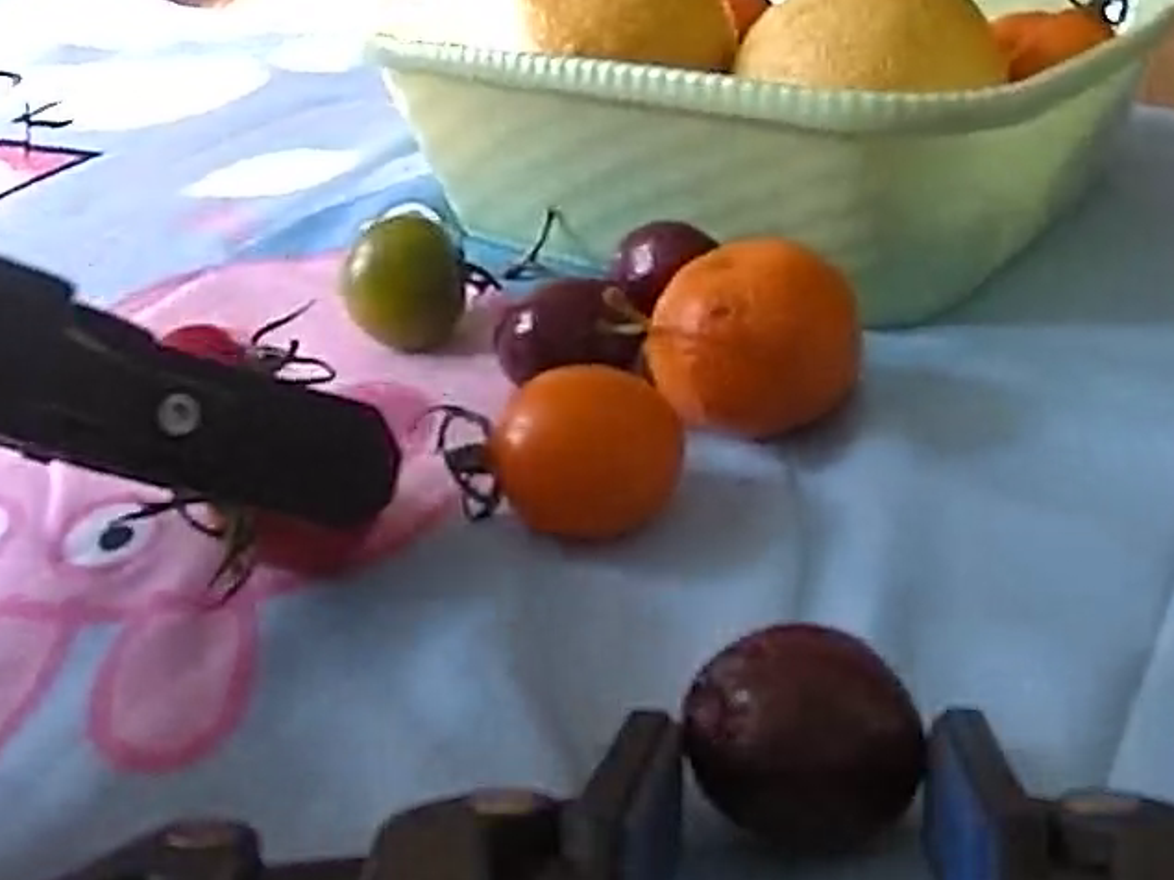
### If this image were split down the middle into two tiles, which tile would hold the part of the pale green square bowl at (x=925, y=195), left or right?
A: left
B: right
B

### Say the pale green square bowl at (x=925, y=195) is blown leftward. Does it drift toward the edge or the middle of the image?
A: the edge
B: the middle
B

